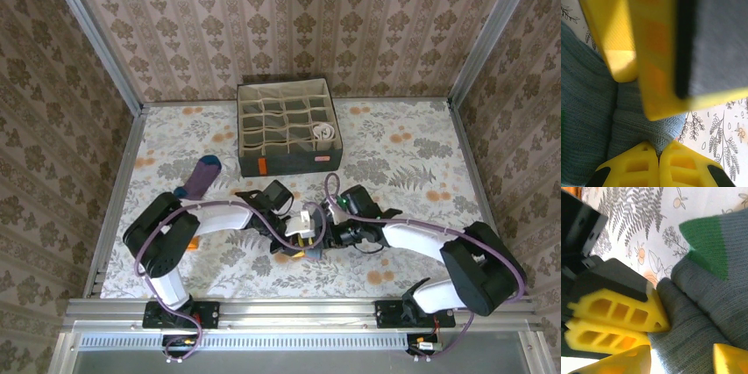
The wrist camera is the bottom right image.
- Could you work out how far sideways the hand has to go to line up with the grey-blue sock near 745,282?
- 3.3 centimetres to the right.
- How much reach is still needed along the approach axis to get level with the grey-blue sock near 745,282?
- Roughly 1.2 centimetres.
